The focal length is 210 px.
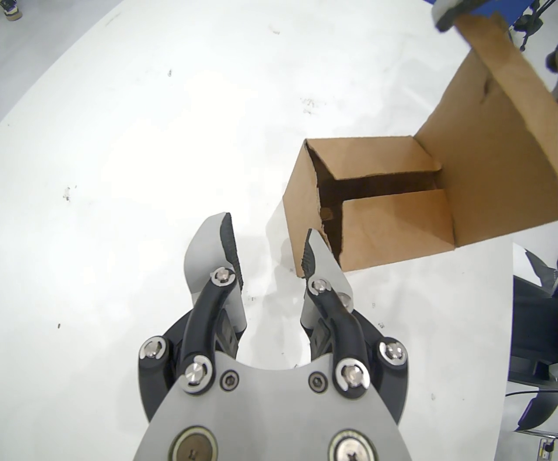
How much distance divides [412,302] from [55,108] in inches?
16.54

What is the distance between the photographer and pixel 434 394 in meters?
0.171

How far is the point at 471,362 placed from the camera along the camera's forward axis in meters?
0.182

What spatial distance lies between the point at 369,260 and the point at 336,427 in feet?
0.295

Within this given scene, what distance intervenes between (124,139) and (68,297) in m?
0.156

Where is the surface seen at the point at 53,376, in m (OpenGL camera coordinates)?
(-0.168, -0.109, -0.143)

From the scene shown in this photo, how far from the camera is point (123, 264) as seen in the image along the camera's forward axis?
173 millimetres

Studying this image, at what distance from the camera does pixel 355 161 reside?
0.131m

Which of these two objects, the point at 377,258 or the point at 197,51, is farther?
the point at 197,51

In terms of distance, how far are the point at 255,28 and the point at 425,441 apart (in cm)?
50.2

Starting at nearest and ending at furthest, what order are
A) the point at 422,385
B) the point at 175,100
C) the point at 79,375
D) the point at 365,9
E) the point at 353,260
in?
1. the point at 353,260
2. the point at 79,375
3. the point at 422,385
4. the point at 175,100
5. the point at 365,9

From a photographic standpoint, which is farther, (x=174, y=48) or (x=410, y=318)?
(x=174, y=48)

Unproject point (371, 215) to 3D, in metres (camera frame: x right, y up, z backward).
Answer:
(0.062, 0.012, -0.128)

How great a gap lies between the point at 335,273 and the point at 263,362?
114 mm

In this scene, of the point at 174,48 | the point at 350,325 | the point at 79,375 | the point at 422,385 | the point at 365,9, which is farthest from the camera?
the point at 365,9

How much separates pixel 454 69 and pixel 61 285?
1.899 ft

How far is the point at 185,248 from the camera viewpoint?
0.182 metres

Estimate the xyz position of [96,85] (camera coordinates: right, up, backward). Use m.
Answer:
(-0.199, 0.169, -0.219)

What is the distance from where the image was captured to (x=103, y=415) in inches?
5.55

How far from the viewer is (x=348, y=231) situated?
0.123 meters

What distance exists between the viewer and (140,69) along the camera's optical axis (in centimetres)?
23.2

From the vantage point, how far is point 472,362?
0.182 metres

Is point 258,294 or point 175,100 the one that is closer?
point 258,294
